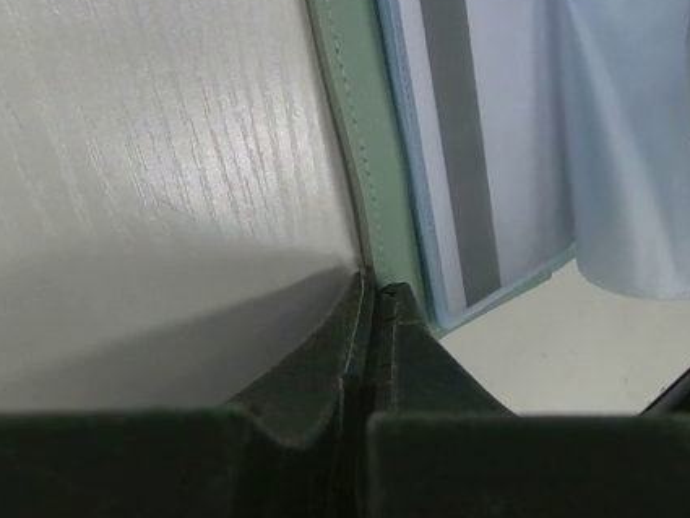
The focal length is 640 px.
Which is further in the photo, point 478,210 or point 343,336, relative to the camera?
point 478,210

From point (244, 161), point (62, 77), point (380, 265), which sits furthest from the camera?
point (380, 265)

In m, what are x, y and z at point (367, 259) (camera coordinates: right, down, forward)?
(0.006, 0.000, 0.148)

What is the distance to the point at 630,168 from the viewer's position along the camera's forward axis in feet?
0.516

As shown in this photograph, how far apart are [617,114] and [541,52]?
0.085ft

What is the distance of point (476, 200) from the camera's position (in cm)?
15.3

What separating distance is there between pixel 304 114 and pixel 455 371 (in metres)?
0.065

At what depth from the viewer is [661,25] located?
15.5 cm

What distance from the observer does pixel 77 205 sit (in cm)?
11.3

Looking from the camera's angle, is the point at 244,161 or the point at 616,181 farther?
the point at 616,181

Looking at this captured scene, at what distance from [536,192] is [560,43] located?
0.038 metres

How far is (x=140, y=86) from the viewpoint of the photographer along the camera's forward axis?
11.3 cm

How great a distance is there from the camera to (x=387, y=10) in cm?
12.8

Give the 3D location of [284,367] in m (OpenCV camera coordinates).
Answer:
(-0.008, 0.016, 0.096)

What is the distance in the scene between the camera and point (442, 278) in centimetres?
15.5

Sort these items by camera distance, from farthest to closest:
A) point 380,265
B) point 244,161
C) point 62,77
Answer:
point 380,265
point 244,161
point 62,77

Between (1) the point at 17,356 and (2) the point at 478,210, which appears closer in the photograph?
(1) the point at 17,356

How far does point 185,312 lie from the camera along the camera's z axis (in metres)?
0.129

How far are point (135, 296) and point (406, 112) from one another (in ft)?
0.217

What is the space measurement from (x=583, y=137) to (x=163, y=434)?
14.8 centimetres

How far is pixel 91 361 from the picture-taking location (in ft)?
0.400

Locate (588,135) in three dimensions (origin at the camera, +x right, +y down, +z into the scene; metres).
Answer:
(0.063, -0.032, 0.158)

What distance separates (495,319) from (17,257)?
123 millimetres
